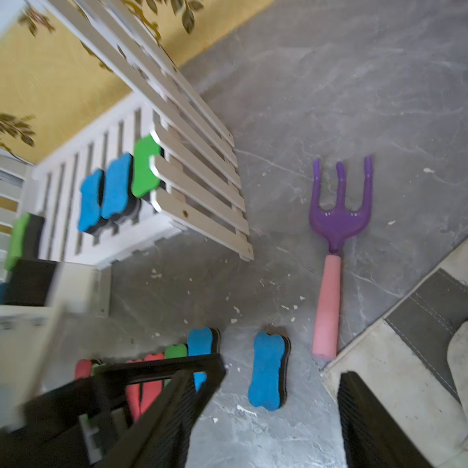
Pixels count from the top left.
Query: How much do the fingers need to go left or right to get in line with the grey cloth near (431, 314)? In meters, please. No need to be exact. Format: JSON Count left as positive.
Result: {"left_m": -0.16}
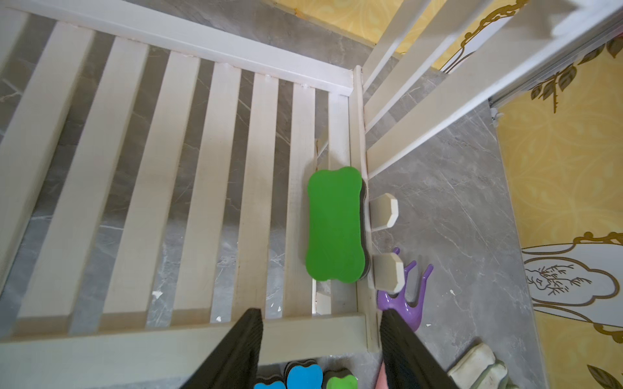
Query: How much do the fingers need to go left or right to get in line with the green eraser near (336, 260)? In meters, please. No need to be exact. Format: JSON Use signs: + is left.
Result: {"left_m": -0.01}
